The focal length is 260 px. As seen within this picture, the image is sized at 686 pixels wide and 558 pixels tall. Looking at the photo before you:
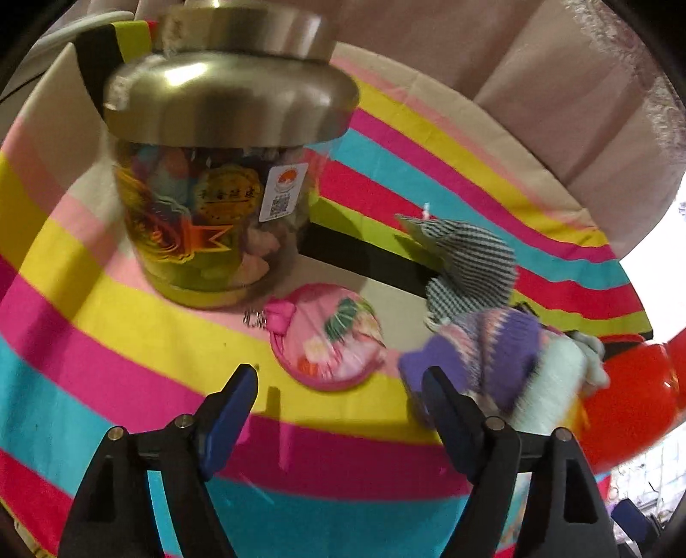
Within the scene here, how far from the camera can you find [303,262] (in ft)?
0.67

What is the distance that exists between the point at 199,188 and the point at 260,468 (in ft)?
0.45

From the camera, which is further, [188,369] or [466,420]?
[188,369]

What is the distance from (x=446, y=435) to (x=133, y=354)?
0.17 meters

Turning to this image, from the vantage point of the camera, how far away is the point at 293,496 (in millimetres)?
110

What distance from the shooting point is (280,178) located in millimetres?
101

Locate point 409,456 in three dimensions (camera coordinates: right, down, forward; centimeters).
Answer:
(4.6, 10.4, 14.3)

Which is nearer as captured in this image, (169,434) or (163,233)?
(169,434)

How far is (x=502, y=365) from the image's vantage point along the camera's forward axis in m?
0.14

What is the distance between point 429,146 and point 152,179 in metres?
0.38

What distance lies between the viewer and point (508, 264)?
17.3cm

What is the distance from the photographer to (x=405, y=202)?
31.6cm

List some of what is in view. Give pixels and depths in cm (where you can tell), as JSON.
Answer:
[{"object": "striped cloth", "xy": [107, 344]}, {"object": "glass jar", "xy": [215, 193]}, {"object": "round pink pouch", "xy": [330, 339], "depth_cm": 15.3}]

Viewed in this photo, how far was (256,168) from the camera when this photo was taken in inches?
3.54

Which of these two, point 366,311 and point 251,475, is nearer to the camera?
point 251,475

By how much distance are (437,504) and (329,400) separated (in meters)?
0.11

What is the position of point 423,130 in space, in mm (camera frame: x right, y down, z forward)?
(129, -250, 331)

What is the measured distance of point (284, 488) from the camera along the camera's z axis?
11.2cm
